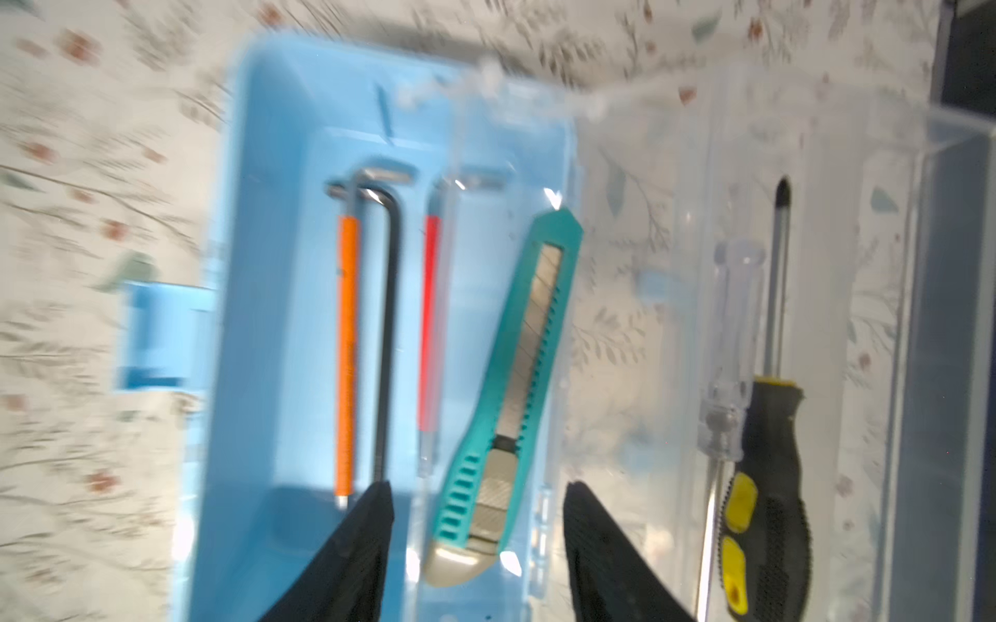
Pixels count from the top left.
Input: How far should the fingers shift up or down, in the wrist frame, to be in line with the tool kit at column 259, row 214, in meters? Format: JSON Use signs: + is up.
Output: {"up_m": 0.046}
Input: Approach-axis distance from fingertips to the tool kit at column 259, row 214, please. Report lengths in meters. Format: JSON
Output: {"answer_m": 0.114}
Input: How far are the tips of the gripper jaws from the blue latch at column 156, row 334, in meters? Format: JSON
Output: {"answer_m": 0.167}
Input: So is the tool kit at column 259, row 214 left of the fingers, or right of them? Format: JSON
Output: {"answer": "left"}
